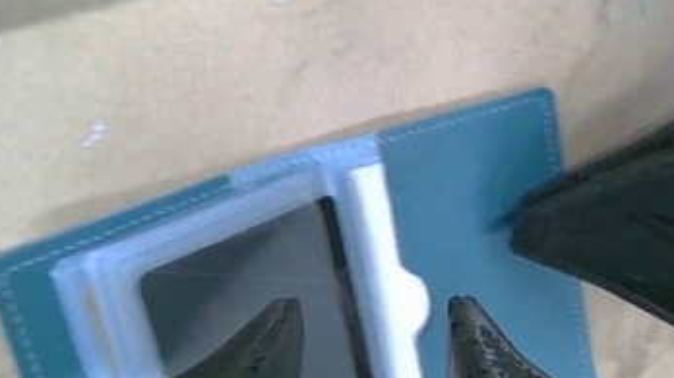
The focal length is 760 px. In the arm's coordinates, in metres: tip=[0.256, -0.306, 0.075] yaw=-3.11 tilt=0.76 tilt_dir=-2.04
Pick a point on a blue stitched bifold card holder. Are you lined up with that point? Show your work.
Blue stitched bifold card holder: pixel (372, 227)
Where the gripper would land, going straight down: (294, 247)
Offset right in the picture ≈ 0.023 m
Offset up in the picture ≈ 0.002 m
Picture right, in the arm's axes = (cos(yaw), sin(yaw)) = (cos(-3.11), sin(-3.11)) = (-1.000, -0.032)
Picture up, in the arm's axes = (-sin(yaw), cos(yaw)) = (0.032, -1.000)
Move = offset right × picture right + offset up × picture up = 0.023 × (-1.000, -0.032) + 0.002 × (0.032, -1.000) = (-0.023, -0.003) m
Target = tip + move = (0.256, -0.306) + (-0.023, -0.003) = (0.233, -0.309) m
Length of the move = √((-0.023)² + (-0.003)²) = 0.023 m
Lined up (within 0.02 m)? 0.023 ≥ 0.02, so no
